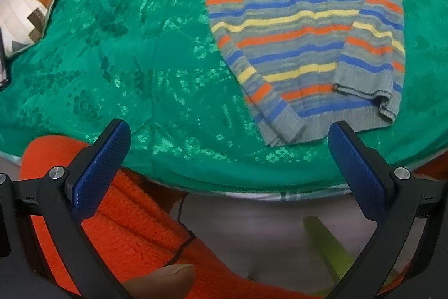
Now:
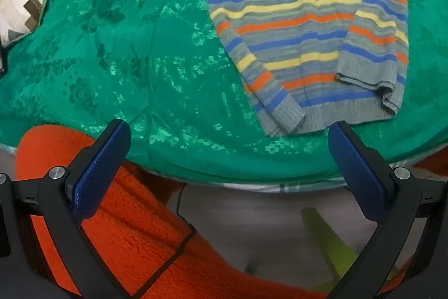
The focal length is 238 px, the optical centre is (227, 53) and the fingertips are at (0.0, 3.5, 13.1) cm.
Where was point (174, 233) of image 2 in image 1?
[176, 239]
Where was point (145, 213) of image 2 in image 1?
[149, 221]
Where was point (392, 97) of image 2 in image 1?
[389, 105]
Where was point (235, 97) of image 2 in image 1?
[236, 109]
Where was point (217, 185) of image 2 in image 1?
[219, 194]
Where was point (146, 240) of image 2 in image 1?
[150, 247]
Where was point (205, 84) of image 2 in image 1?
[206, 96]
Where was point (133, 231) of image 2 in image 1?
[137, 238]
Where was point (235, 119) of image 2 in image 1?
[236, 130]
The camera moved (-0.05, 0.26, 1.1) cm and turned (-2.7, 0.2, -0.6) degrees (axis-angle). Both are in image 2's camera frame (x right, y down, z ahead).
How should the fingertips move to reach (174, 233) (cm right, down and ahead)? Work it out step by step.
Same point in image 1: (176, 239)
Lens distortion: too large to triangulate
Estimated depth: about 22.7 cm
Right of the camera: about -6.6 cm
Down from the camera: about 22.2 cm
From the fingertips = (right, down, depth) - fingertips = (-6.6, 22.2, 22.7) - (0.0, 3.5, 13.1) = (-6.6, 18.7, 9.6) cm
Would closing now pinch that exact spot? no
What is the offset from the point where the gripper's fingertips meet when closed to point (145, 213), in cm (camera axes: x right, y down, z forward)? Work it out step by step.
Same point in image 1: (149, 221)
Lens distortion: too large to triangulate
Estimated depth: about 23.2 cm
Right of the camera: about -10.1 cm
Down from the camera: about 19.8 cm
From the fingertips = (right, down, depth) - fingertips = (-10.1, 19.8, 23.2) - (0.0, 3.5, 13.1) = (-10.1, 16.3, 10.1) cm
Would closing now pinch that exact spot? no
